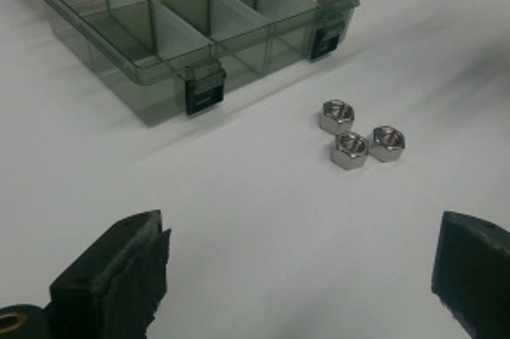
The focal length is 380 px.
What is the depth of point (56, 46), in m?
0.269
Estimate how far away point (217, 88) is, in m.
0.241
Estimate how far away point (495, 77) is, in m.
0.330
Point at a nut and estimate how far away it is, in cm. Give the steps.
Location: (355, 142)
Opposite edges: (330, 150), (367, 150)
Size in pixels = 367 - 330 = 37 px
Real size ~ 2.3 cm
Distance from the camera = focal length * real size / size in pixels = 380 * 2.3 / 37 = 23.6 cm
